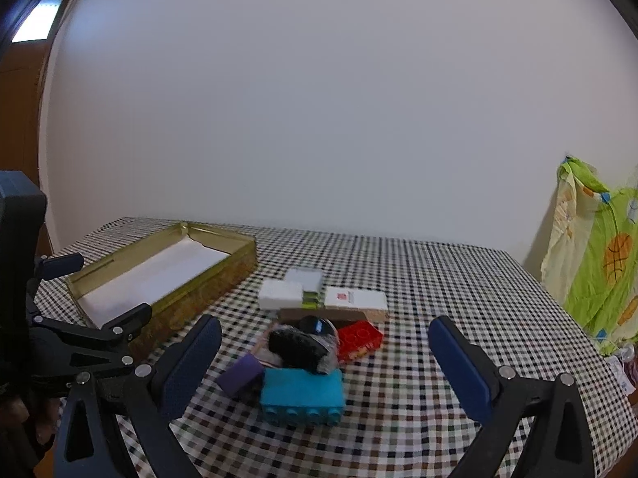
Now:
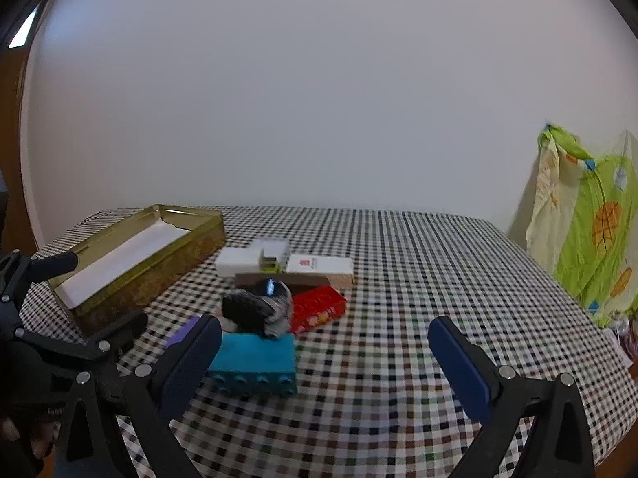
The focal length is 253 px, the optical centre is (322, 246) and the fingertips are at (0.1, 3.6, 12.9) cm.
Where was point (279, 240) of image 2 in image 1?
[312, 268]
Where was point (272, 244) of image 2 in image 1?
[308, 275]
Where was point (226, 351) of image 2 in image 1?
[277, 386]
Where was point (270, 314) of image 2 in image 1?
[324, 355]
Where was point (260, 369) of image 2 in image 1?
[312, 403]
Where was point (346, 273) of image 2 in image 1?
[381, 308]
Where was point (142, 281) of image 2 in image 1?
[178, 307]
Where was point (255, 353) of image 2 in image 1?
[305, 388]
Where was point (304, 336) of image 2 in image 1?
[343, 368]
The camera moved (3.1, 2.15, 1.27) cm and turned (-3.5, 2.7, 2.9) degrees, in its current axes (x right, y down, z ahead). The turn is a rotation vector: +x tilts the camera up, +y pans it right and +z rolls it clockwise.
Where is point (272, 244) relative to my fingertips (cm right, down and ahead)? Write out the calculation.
In image 1: (308, 275)
Lens distortion: small
With the camera's turn undone = (308, 275) rotated by (3.5, -2.7, -2.9) degrees = (297, 260)
Parallax in x = 297 - 272 = 25 px
Pixels from centre = 297 - 322 = -25 px
Depth = (focal length × move right - pixels from centre × move ahead) / parallax = (253 × 3.1 - (-25) × 1.27) / 25 = (784.3 - (-31.75)) / 25 = 816.05 / 25 = 32.6 cm
Right of the camera = (x - centre x) × depth / focal length = (272 - 322) × 32.6 / 253 = -6.4 cm
Down from the camera = (y - centre y) × depth / focal length = (244 - 246) × 32.6 / 253 = -0.3 cm
Offset = (right, down, depth) - fingertips = (-6.4, -0.3, 32.6) - (0.1, 3.6, 12.9) = (-6.5, -3.9, 19.7) cm
Would the fingertips close on that exact spot? no
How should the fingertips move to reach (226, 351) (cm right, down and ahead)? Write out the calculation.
In image 1: (277, 386)
Lens distortion: too large to triangulate
Estimated depth ≈ 15.0 cm
Right of the camera ≈ -6.4 cm
Down from the camera ≈ 7.1 cm
Offset = (right, down, depth) - fingertips = (-6.4, 7.1, 15.0) - (0.1, 3.6, 12.9) = (-6.5, 3.5, 2.1) cm
Would the fingertips close on that exact spot? no
